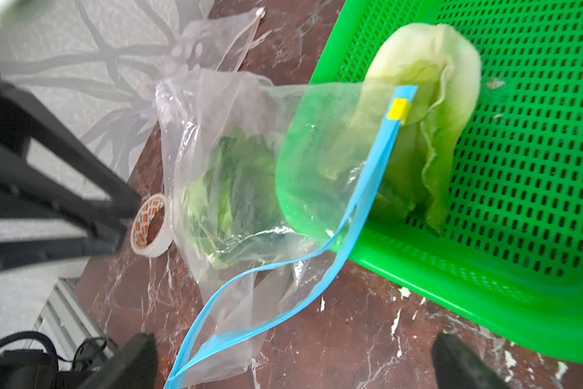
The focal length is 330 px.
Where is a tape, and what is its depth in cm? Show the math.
Location: (156, 203)
Endpoints: (151, 195), (151, 257)
Size in the image = 257 - 195 = 62 px
Real size ≈ 9.9 cm
Depth = focal length · real size / size in the image = 330 · 9.9 / 62 = 52.7 cm
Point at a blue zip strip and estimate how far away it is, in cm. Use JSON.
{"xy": [380, 153], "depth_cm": 21.1}
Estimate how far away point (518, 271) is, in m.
0.24
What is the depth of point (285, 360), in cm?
32.9
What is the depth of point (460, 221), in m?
0.28
